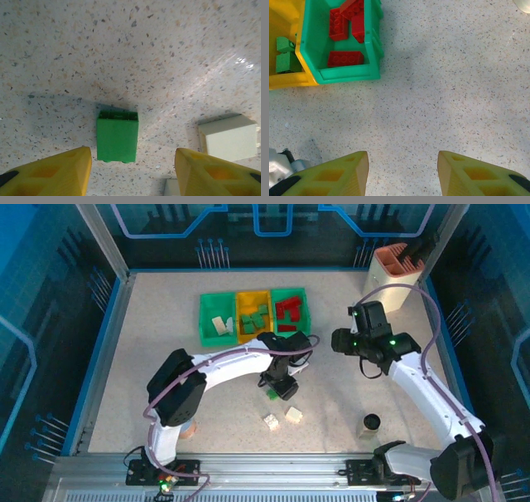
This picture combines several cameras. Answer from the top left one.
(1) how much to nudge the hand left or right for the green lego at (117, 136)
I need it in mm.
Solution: left by 12 millimetres
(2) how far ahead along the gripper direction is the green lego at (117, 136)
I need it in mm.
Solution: ~27 millimetres
